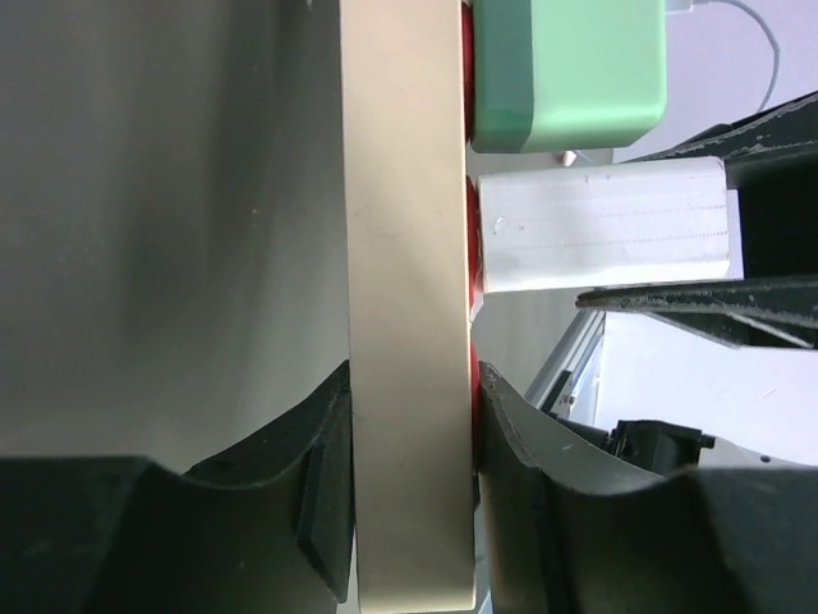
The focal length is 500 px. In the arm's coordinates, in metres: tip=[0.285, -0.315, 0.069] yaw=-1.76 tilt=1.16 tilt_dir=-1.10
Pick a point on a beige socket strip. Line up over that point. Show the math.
Beige socket strip: pixel (401, 63)
Going straight down, the gripper lands at: (284, 342)
Offset right in the picture ≈ -0.017 m, ignoring height (the point only appears right of the landing spot because of the viewpoint)
Offset up in the picture ≈ 0.081 m
Picture right, in the arm's axes = (cos(yaw), sin(yaw)) = (cos(-1.76), sin(-1.76)) = (-0.188, -0.982)
Picture up, in the arm's axes = (-sin(yaw), cos(yaw)) = (0.982, -0.188)
Move = offset right * picture right + offset up * picture up = -0.017 * (-0.188, -0.982) + 0.081 * (0.982, -0.188) = (0.083, 0.001) m
Goal = tip + move = (0.285, -0.315) + (0.083, 0.001) = (0.368, -0.314) m
Distance to move = sqrt(0.083^2 + 0.001^2) = 0.083 m
Lined up before moving (within 0.02 m)? 0.083 >= 0.02, so no
